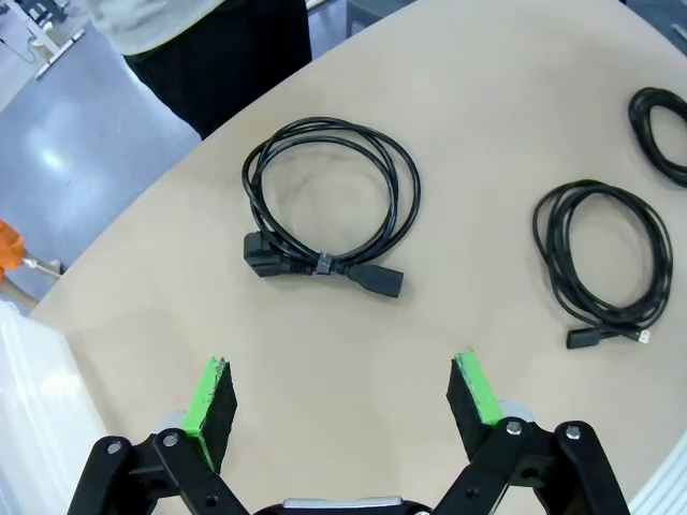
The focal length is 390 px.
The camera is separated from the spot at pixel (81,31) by 1993 millimeters.
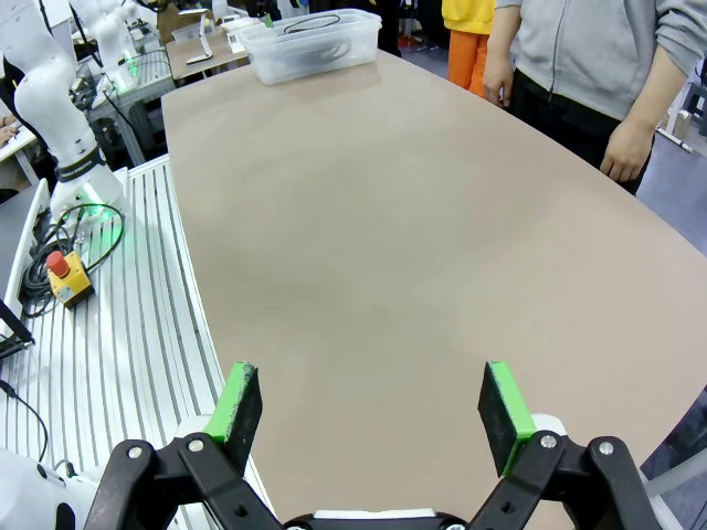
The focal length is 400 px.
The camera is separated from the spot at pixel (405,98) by 731 millimeters.
